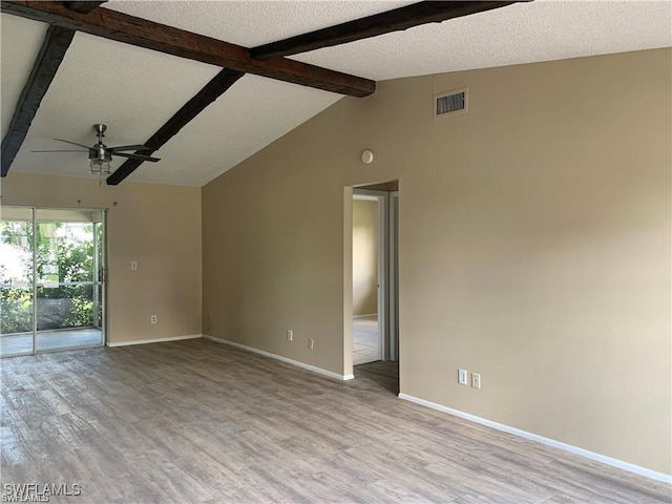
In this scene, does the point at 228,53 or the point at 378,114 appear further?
the point at 378,114

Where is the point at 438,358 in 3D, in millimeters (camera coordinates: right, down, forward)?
(907, 944, 4305)

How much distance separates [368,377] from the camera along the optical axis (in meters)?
5.40

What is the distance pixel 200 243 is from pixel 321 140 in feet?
11.3

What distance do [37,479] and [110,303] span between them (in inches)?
174

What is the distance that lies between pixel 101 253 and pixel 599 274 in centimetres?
659

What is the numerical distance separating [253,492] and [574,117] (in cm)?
325

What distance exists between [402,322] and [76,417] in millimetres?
2993

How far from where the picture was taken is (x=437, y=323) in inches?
170

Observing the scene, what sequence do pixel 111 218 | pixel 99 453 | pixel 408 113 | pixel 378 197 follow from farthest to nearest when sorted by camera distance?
pixel 111 218 → pixel 378 197 → pixel 408 113 → pixel 99 453

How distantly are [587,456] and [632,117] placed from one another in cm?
227

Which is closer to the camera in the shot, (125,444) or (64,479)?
(64,479)

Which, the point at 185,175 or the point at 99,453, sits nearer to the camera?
the point at 99,453

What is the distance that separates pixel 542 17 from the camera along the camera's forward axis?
2801 millimetres

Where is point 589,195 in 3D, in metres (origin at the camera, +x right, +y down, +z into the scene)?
(1.73, -0.38, 3.31)

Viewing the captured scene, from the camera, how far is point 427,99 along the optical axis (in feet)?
14.4

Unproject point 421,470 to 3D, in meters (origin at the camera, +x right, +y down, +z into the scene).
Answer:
(0.55, 1.42, 3.15)

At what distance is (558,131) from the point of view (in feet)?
11.4

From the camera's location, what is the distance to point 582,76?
11.0ft

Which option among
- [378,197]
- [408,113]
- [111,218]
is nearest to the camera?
[408,113]

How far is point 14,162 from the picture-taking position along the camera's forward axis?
239 inches

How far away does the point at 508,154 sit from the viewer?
379 cm

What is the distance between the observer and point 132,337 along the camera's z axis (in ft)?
24.1
